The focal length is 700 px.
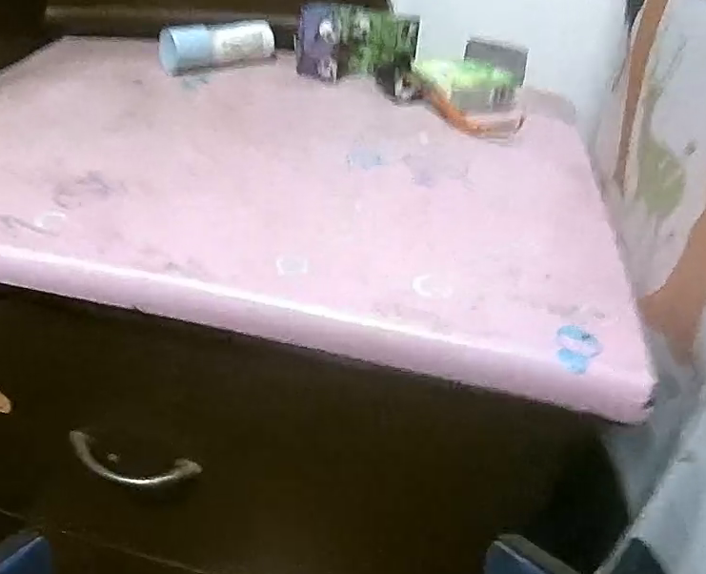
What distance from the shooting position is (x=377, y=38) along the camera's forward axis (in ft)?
1.800

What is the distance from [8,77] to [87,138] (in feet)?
0.583

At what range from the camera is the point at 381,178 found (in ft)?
1.315

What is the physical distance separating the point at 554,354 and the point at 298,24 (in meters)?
0.372

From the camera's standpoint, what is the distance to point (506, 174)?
1.414 feet

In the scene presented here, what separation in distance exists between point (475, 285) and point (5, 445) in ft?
0.962

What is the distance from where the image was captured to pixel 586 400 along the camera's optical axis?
0.915 feet

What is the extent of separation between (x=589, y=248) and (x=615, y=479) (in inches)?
4.89

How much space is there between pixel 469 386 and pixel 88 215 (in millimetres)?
202

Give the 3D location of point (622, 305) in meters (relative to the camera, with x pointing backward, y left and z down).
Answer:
(-0.322, -0.129, 0.006)

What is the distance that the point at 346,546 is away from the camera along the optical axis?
379 millimetres

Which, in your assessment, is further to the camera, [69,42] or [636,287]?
[69,42]

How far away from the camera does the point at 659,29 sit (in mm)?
330

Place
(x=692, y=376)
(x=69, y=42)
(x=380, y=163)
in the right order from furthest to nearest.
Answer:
(x=69, y=42)
(x=380, y=163)
(x=692, y=376)

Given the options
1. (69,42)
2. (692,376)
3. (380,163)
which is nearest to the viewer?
(692,376)

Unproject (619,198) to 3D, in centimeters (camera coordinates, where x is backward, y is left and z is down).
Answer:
(-39.3, -15.7, -5.4)

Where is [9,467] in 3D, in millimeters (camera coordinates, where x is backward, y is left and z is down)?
(-401, 218, 112)

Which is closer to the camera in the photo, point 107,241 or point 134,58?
point 107,241

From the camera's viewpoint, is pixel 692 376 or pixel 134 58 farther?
pixel 134 58

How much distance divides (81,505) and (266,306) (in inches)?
8.56

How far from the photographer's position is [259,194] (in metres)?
0.369

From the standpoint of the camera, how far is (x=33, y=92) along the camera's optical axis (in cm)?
48.6

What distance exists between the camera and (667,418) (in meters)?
0.308
